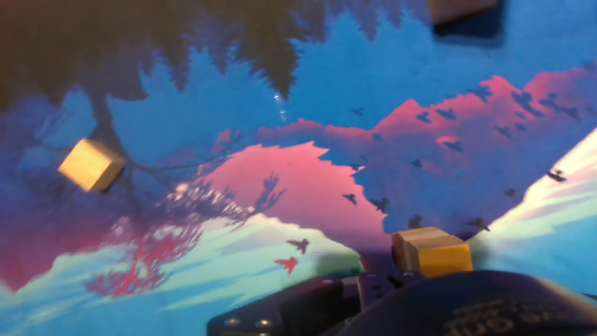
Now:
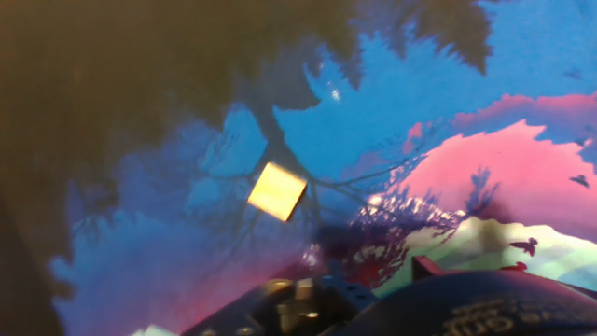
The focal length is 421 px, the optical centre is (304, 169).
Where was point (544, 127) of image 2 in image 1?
[328, 150]
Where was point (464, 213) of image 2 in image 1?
[253, 209]
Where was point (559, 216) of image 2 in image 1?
[329, 223]
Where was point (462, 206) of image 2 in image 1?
[252, 204]
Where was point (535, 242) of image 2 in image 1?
[307, 242]
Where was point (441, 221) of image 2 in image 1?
[234, 214]
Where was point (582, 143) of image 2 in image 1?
[356, 168]
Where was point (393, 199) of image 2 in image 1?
[197, 189]
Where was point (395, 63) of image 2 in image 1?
[216, 77]
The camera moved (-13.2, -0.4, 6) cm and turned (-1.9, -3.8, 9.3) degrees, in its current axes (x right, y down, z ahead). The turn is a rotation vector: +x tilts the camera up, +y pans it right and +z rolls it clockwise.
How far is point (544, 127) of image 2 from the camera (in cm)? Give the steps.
Match in image 1: (328, 150)
Lens distortion: small
Corrected for the turn = (328, 150) rotated by (1.9, 3.8, -9.3) degrees = (352, 130)
Parallax in x = 352 - 544 = -192 px
Pixels from centre = 352 - 304 = 48 px
Depth = (focal length × move right - pixels from centre × move ahead) / parallax = (421 × (-13.2) - 48 × 6) / (-192) = (-5557.2 - 288) / (-192) = -5845.2 / (-192) = 30.4 cm
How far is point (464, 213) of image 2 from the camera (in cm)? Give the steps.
Match in image 1: (253, 209)
Lens distortion: small
Corrected for the turn = (253, 209) rotated by (1.9, 3.8, -9.3) degrees = (287, 200)
Parallax in x = 287 - 464 = -177 px
Pixels from centre = 287 - 304 = -17 px
Depth = (focal length × move right - pixels from centre × move ahead) / parallax = (421 × (-13.2) - (-17) × 6) / (-177) = (-5557.2 - (-102)) / (-177) = -5455.2 / (-177) = 30.8 cm
